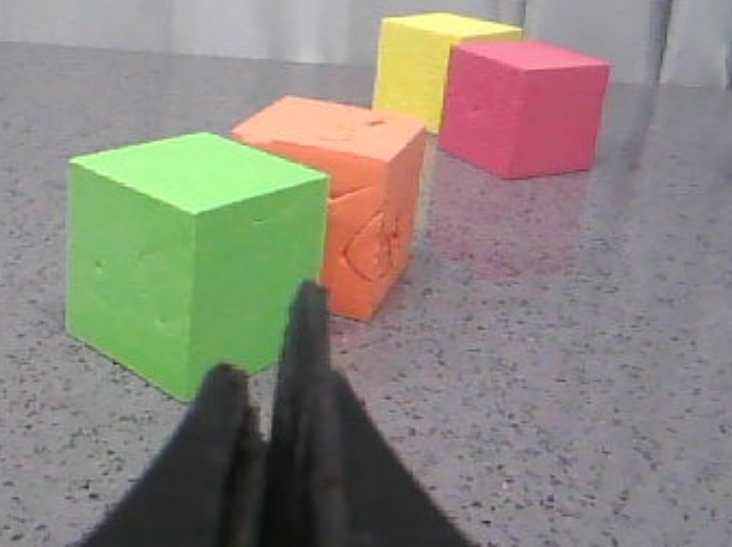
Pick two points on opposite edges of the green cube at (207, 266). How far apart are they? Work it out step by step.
Physical size ≈ 8.1 cm
Edge pixels: (69, 262), (318, 271)
Size in the image = √((318 - 69)² + (271 - 262)²) = 249 px
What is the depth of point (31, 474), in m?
0.28
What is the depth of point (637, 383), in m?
0.36
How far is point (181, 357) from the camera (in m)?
0.32
